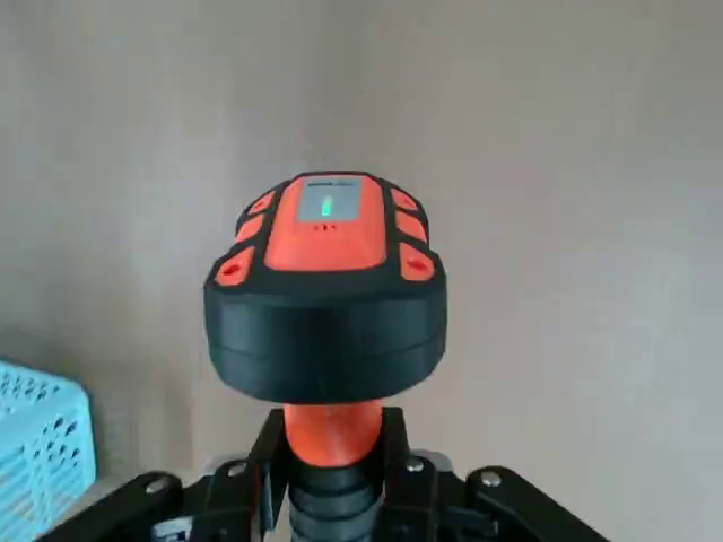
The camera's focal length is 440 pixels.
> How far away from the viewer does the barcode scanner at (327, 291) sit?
Around 10.9 cm
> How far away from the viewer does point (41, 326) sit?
Around 56.0 cm
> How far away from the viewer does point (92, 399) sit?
Around 57.3 cm
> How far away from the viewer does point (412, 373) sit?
Around 11.7 cm
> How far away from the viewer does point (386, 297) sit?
Around 10.9 cm
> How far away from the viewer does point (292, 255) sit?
Around 12.1 cm
